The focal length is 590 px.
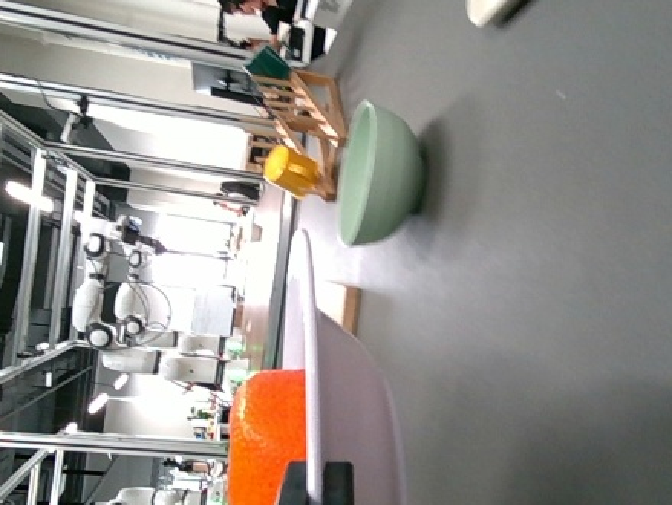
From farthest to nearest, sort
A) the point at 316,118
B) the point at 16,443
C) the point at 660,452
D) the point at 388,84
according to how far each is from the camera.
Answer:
the point at 16,443
the point at 316,118
the point at 388,84
the point at 660,452

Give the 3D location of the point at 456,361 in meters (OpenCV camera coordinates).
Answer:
(0.082, 0.075, 0.397)

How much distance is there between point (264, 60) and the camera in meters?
1.168

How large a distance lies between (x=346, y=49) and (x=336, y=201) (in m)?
0.297

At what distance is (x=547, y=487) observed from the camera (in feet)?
0.883

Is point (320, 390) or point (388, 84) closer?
point (320, 390)

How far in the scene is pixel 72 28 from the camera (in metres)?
1.396

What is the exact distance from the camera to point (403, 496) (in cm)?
17.0

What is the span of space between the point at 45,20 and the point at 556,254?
4.689 feet

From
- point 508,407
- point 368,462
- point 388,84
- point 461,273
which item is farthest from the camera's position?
point 388,84

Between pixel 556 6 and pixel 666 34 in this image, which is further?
pixel 556 6

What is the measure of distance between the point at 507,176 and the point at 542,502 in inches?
7.49

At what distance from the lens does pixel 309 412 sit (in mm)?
156

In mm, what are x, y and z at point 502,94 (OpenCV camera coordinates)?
(109, -103, 392)

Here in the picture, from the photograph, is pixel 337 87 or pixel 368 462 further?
pixel 337 87

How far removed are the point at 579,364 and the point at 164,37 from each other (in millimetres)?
1395

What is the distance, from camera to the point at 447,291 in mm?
433

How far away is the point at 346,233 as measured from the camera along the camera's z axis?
1.933ft

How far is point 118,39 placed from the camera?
55.73 inches

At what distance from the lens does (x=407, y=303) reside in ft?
1.721

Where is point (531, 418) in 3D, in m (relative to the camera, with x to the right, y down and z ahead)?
(0.100, 0.084, 0.293)

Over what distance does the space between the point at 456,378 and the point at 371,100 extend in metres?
0.506

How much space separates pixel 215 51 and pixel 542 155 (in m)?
1.262
